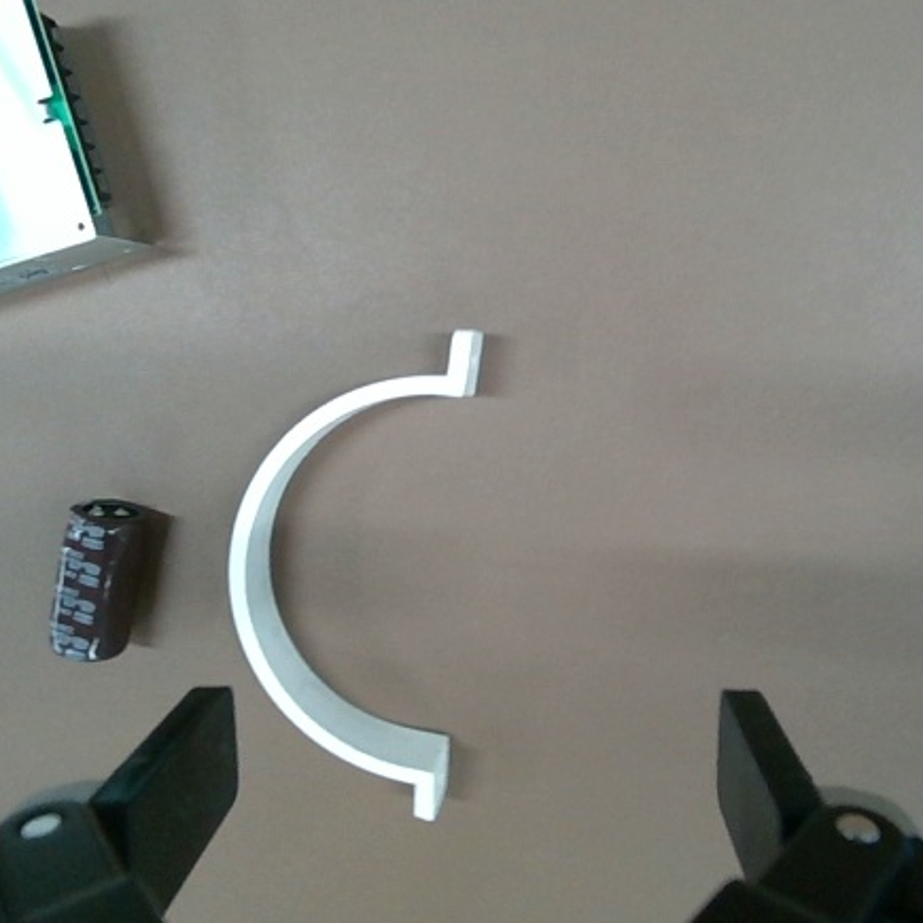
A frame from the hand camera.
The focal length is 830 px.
Operator: Suppose you stand behind the camera facing the same way. Which shoulder, right or left, is the dark electrolytic capacitor farther from?
Robot: right
Operator: Left or right: which direction should I push the dark electrolytic capacitor to close its gap with the photo's centre line?
Robot: right
Operator: If the image is covered over from the bottom upward, is the white C-shaped bracket hidden before the dark electrolytic capacitor?
Robot: yes
Operator: Rotating the picture 90 degrees counterclockwise, which would sit farther left, the white C-shaped bracket or the dark electrolytic capacitor?
Robot: the dark electrolytic capacitor
